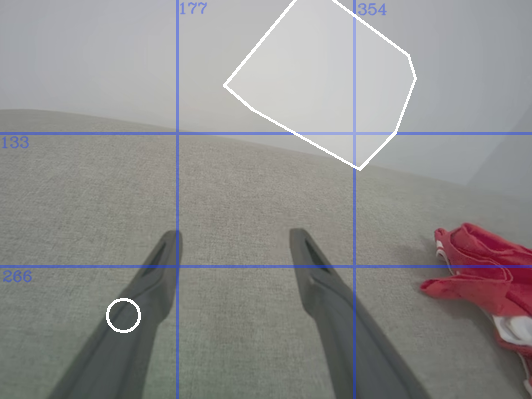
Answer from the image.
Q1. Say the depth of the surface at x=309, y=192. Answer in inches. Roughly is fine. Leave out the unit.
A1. 12

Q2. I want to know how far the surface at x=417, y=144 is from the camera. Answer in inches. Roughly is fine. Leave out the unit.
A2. 26

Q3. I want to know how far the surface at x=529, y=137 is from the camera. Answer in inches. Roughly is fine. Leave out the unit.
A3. 27

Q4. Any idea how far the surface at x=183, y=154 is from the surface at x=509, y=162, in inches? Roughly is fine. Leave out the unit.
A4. 32

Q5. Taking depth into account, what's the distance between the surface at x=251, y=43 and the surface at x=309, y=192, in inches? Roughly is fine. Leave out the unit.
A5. 13

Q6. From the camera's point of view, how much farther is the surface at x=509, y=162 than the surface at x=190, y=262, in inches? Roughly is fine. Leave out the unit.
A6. 21

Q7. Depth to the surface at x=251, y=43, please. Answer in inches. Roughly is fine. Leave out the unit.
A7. 19

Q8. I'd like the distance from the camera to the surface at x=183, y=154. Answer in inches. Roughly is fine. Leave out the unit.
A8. 13

